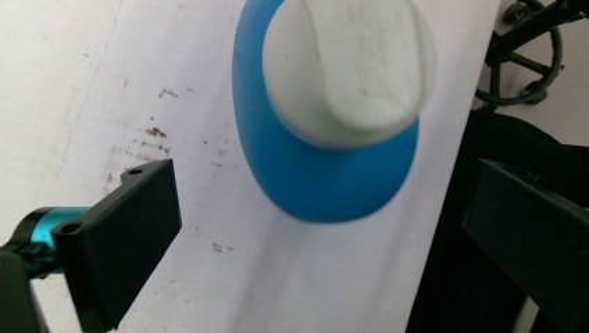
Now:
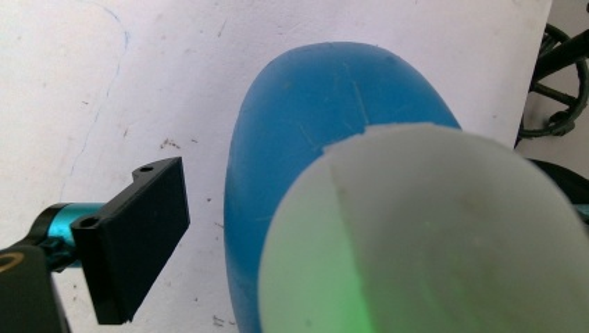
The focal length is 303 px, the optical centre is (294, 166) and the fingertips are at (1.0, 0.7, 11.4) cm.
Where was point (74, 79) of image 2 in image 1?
[73, 33]
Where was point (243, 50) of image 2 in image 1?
[232, 6]
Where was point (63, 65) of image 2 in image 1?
[62, 19]
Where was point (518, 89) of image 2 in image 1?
[480, 42]
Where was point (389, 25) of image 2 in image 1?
out of view
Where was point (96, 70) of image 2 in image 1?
[94, 24]
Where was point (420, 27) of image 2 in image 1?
out of view
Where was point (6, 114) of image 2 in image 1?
[9, 66]
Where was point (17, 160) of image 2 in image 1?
[24, 108]
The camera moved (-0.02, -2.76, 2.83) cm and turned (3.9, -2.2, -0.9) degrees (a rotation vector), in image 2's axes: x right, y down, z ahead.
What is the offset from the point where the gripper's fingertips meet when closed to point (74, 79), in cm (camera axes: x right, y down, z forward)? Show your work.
Same point in image 1: (73, 33)
Lens distortion: small
Corrected for the turn = (73, 33) rotated by (-3.9, 2.2, 0.9) degrees = (98, 57)
Parallax in x = 98 − 74 = 24 px
Pixels from centre = 98 − 294 = -196 px
Depth = (focal length × move right − pixels from centre × move ahead) / parallax = (303 × (-0.02) − (-196) × 2.83) / 24 = (-6.06 − (-554.68)) / 24 = 548.62 / 24 = 22.9 cm
Right of the camera ≈ -16.9 cm
Down from the camera ≈ -6.7 cm
From the fingertips = (right, down, depth) − fingertips = (-16.9, -6.7, 22.9) − (1.0, 0.7, 11.4) = (-17.9, -7.4, 11.5) cm
Between the fingers? no
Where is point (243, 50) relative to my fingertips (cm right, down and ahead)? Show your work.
Same point in image 1: (232, 6)
Lens distortion: small, but there's too little parallax to triangulate reliably
Estimated depth ≈ 23.0 cm
Right of the camera = (x − centre x) × depth / focal length = (243 − 294) × 23.0 / 303 = -3.9 cm
Down from the camera = (y − centre y) × depth / focal length = (50 − 166) × 23.0 / 303 = -8.8 cm
From the fingertips = (right, down, depth) − fingertips = (-3.9, -8.8, 23.0) − (1.0, 0.7, 11.4) = (-4.9, -9.5, 11.6) cm
Between the fingers? no
